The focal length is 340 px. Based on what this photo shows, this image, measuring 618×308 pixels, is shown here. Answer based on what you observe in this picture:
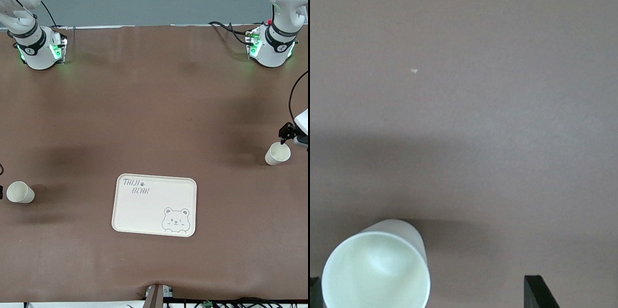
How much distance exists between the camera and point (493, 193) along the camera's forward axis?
316mm

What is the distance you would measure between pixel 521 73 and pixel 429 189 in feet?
0.440

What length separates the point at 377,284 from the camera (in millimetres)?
292

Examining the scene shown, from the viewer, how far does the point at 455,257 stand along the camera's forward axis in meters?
0.317

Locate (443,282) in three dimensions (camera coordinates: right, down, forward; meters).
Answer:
(-0.019, 0.121, 0.318)

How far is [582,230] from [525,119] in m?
0.115

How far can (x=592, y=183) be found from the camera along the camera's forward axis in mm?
319

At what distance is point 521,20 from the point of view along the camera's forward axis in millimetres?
310

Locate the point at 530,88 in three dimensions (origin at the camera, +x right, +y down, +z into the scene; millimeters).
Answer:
(60, -59, 313)

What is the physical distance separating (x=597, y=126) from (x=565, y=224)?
3.72 inches

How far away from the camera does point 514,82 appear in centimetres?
31.2

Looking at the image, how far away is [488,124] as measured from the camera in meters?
0.313

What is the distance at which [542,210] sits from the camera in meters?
0.318

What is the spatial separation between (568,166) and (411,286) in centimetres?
17.5

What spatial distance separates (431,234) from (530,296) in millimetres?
190

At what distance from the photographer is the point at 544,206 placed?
31.8cm

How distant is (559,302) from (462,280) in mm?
93

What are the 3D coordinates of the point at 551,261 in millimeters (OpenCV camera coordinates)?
(81, 100, 320)
